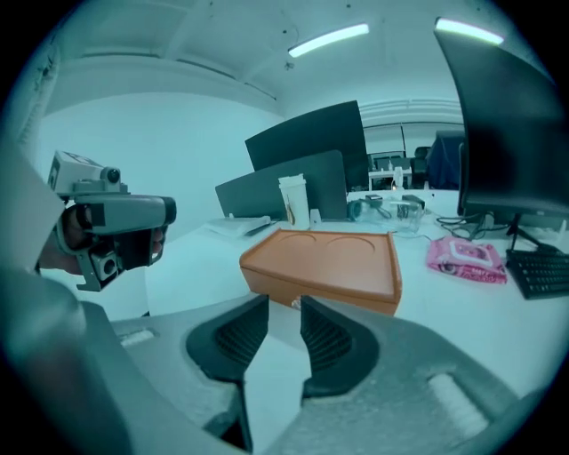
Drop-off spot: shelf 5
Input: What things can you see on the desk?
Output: Orange-brown box, white cup, pink packet, monitors, keyboard, cables
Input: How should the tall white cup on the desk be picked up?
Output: Grip it gently around its sides and keep it upright, in case there is something in it.
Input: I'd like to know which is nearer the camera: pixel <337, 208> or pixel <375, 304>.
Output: pixel <375, 304>
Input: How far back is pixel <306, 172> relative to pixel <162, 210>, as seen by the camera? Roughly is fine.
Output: 39 centimetres
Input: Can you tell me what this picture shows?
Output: A gripper reaches over a white desk holding an orange-brown box, a white cup, a pink packet, dark monitors and a keyboard, with another gripper-like device at the left.
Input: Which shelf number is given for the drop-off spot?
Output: Shelf 5
